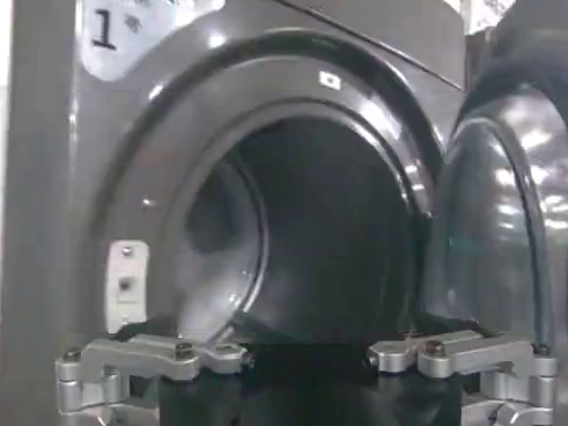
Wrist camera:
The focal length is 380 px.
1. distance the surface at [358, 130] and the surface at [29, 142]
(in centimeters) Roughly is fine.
about 38 centimeters
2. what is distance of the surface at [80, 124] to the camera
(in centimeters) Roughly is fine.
about 30 centimeters
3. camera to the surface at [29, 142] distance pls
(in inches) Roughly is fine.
about 12 inches
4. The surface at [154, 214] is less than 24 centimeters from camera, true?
nope
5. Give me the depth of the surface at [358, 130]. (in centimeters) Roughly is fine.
about 52 centimeters
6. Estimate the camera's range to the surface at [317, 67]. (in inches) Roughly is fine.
about 18 inches
